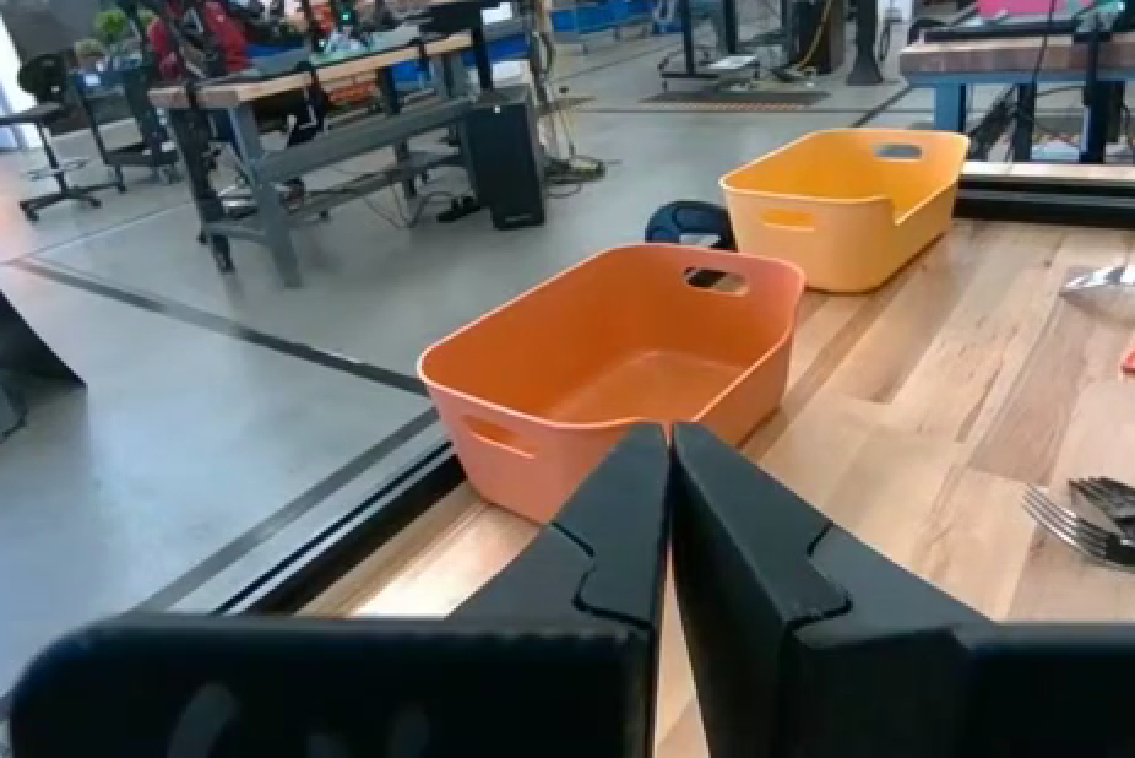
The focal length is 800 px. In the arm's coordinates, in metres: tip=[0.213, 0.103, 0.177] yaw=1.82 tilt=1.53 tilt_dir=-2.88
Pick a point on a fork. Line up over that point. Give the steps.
Fork: at (1101, 545)
Spot straight below the gripper: below the image
Error right in the image ≈ 0.178 m
Error up in the image ≈ 0.183 m
Image right, in the arm's axes = (cos(yaw), sin(yaw)) = (cos(1.82), sin(1.82)) = (-0.247, 0.969)
Image up, in the arm's axes = (-sin(yaw), cos(yaw)) = (-0.969, -0.247)
Move = error right * image right + error up * image up = 0.178 * (-0.247, 0.969) + 0.183 * (-0.969, -0.247) = (-0.221, 0.127) m
Target = tip + move = (0.213, 0.103) + (-0.221, 0.127) = (-0.008, 0.230) m
Length of the move = sqrt((-0.221)^2 + 0.127^2) = 0.255 m
Lined up before moving (within 0.02 m)? 0.255 >= 0.02, so no
